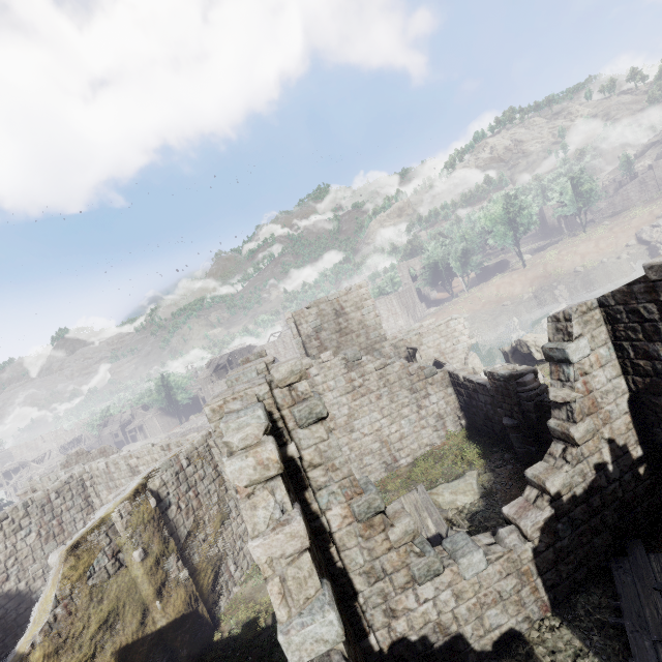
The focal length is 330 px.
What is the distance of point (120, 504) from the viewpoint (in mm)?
10984

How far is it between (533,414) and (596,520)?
4.34 metres

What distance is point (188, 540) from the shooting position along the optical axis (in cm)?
1272

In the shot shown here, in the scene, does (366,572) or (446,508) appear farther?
(446,508)

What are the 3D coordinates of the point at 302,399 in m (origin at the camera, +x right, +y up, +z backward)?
(-0.61, -1.47, -7.07)

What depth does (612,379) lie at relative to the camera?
28.3 ft

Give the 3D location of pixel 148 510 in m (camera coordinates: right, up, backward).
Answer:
(-6.30, -6.19, -11.42)

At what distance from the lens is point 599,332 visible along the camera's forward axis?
28.1ft

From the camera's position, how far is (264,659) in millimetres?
10203

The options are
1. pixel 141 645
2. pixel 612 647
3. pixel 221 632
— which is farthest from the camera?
pixel 221 632

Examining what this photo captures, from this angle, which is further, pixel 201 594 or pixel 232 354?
pixel 232 354

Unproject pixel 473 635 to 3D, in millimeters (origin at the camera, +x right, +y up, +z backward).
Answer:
(3253, -6967, -7570)

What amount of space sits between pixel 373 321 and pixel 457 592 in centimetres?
1567

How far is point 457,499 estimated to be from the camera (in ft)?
42.2

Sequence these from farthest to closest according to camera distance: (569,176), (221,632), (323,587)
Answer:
(569,176) > (221,632) > (323,587)

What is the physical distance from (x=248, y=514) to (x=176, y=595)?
10209 mm

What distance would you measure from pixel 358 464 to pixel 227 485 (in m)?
6.34

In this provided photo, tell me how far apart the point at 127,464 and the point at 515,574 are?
59.8 ft

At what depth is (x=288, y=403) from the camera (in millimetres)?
7012

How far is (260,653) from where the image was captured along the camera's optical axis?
34.7ft

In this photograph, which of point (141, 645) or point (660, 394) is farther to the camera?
point (141, 645)

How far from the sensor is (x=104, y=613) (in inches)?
377

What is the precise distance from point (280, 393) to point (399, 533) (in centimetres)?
408
